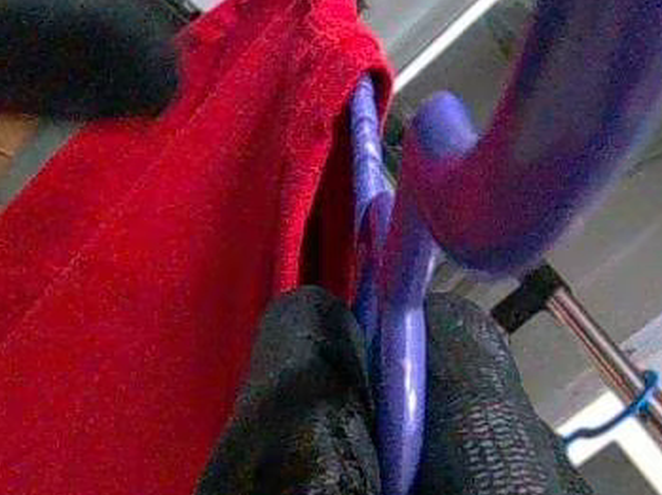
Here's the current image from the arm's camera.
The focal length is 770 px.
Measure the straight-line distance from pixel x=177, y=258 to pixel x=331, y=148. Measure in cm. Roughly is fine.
about 4 centimeters
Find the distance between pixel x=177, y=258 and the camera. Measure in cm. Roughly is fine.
about 14 centimeters
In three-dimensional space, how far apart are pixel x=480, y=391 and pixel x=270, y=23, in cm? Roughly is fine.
about 12 centimeters
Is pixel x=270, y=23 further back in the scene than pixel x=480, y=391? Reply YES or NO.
YES
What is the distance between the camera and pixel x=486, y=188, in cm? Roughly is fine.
about 6 centimeters
